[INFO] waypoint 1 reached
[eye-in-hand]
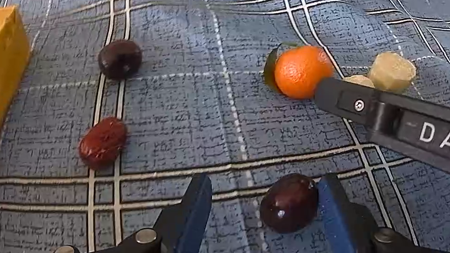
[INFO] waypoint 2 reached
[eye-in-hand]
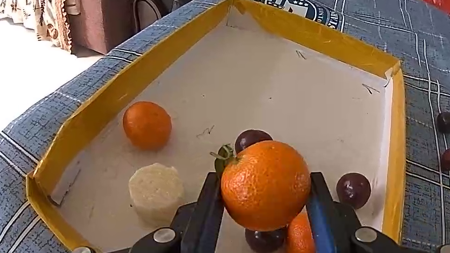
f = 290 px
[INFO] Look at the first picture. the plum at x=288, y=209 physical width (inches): 1.2
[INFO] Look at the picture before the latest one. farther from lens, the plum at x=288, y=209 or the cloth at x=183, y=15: cloth
